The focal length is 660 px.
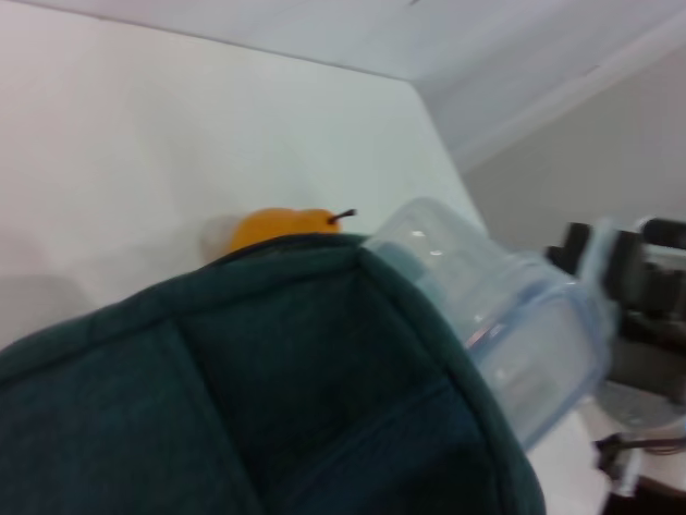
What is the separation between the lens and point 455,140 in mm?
1268

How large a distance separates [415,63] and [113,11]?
1.446 feet

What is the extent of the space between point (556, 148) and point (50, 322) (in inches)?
51.47

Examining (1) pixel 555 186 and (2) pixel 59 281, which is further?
(1) pixel 555 186

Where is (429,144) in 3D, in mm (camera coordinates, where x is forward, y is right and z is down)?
(847, 110, -144)

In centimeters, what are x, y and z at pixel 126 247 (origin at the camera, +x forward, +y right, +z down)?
(39.4, -12.8, -0.6)

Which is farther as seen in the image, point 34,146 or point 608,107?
point 608,107

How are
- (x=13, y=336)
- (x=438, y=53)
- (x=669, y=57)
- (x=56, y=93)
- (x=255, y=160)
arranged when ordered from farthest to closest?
(x=669, y=57) → (x=438, y=53) → (x=255, y=160) → (x=56, y=93) → (x=13, y=336)

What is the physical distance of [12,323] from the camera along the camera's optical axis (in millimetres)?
320

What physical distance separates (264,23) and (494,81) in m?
0.55

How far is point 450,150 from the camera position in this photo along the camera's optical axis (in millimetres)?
1311

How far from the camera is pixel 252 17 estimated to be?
550 mm

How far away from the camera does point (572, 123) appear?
1.44 meters

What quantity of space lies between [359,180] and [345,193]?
4.0cm

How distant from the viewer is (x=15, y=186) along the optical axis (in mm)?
352

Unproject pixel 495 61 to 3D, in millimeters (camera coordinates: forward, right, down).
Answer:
(937, 214, -274)

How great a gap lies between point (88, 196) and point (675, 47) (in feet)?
4.17

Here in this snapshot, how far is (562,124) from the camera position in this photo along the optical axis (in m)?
1.45

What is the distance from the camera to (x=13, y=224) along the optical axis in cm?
34.2

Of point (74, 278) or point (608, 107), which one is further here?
point (608, 107)

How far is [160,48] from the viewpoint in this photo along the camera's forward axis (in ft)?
1.63

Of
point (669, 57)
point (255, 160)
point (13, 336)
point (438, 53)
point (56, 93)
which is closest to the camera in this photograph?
point (13, 336)

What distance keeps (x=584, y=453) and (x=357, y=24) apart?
1.887ft
